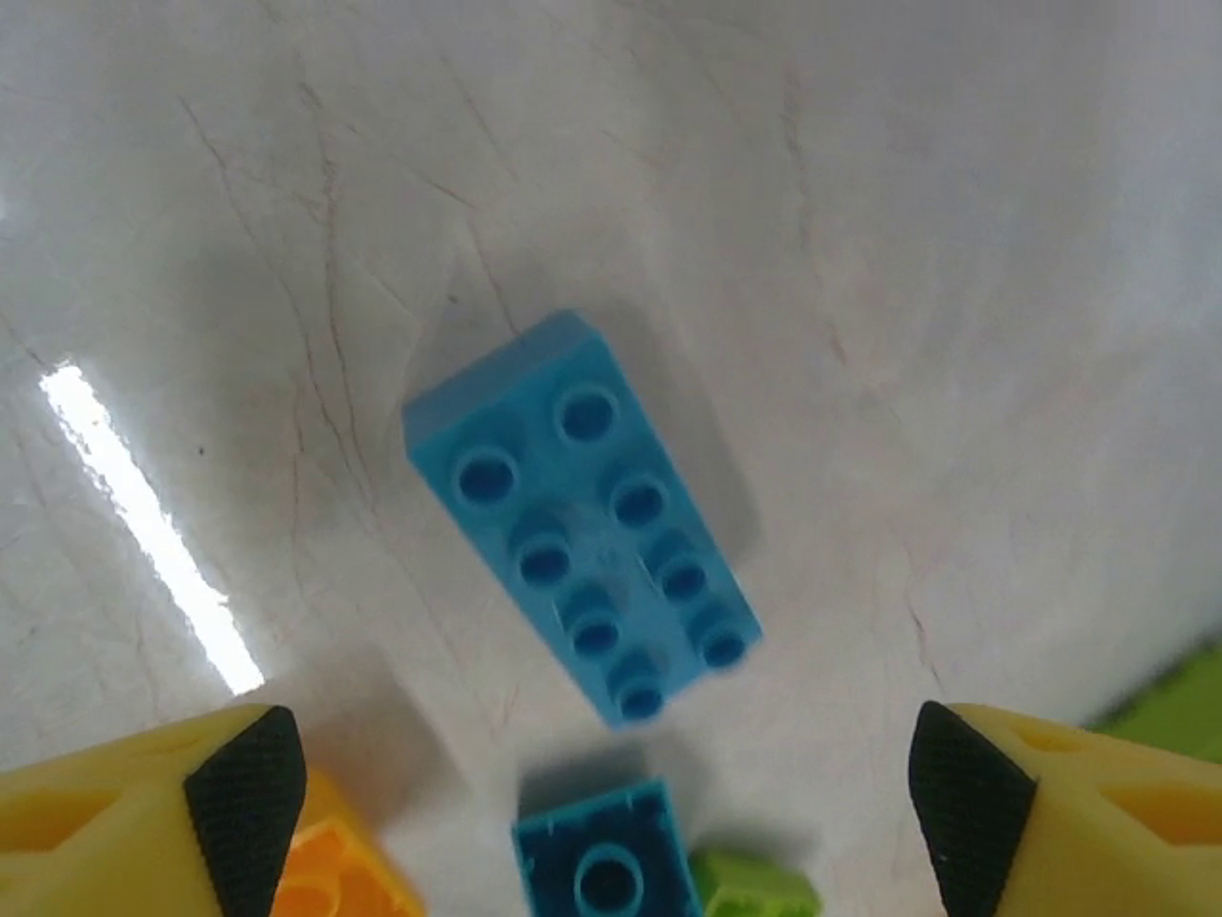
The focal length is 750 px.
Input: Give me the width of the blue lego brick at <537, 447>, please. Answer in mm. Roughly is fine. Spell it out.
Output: Thirty millimetres.
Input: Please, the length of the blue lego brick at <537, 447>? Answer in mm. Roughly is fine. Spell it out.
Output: Sixty-four millimetres.
